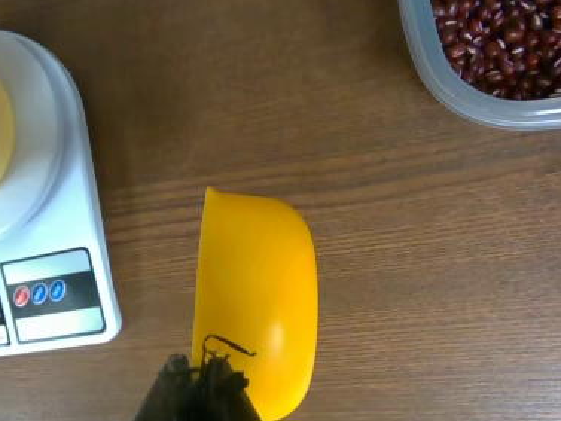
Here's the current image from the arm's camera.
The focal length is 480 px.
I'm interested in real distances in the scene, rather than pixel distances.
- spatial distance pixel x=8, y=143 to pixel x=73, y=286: 9.7 cm
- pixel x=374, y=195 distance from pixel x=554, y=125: 9.7 cm
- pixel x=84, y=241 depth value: 28.8 cm
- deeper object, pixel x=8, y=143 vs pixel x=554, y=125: Pixel x=8, y=143
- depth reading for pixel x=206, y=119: 30.3 cm
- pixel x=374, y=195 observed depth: 28.6 cm
